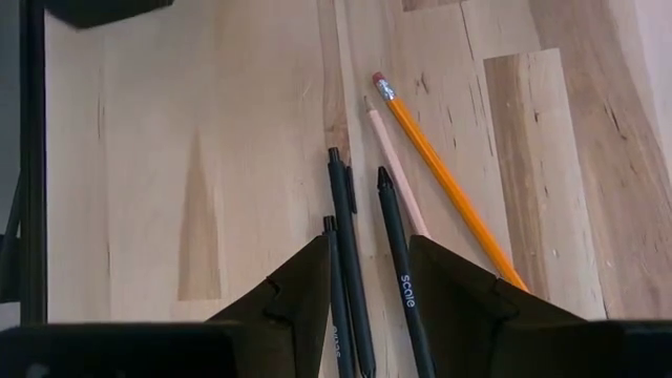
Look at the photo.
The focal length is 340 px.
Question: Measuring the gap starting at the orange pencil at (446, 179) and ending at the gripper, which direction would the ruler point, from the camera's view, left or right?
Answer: Left.

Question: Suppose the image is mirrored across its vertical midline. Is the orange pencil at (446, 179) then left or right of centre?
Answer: Left.

